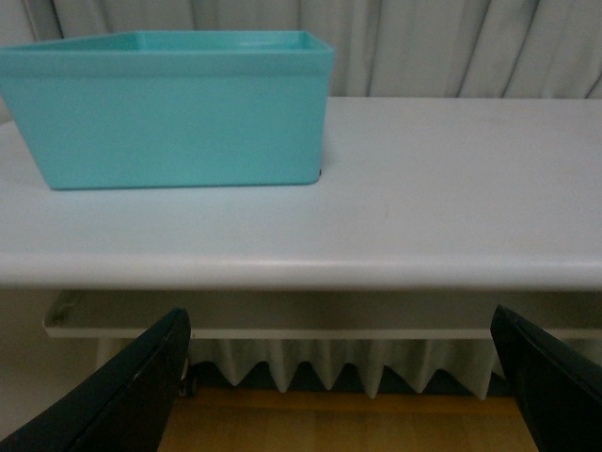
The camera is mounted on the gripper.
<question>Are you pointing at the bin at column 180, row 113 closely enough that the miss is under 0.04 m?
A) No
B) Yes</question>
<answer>A)</answer>
